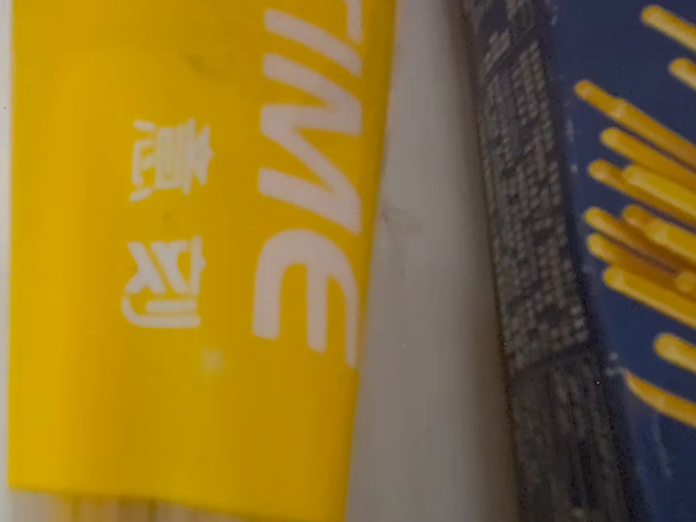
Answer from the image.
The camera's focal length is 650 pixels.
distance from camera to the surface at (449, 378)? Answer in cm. 14.7 centimetres.
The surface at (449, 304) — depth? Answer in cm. 15.3 centimetres.
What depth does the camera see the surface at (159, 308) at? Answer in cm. 6.3 centimetres.
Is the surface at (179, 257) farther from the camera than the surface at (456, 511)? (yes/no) No.
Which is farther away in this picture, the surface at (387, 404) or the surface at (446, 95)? The surface at (446, 95).
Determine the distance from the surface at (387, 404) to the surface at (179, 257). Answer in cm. 8.4 centimetres.
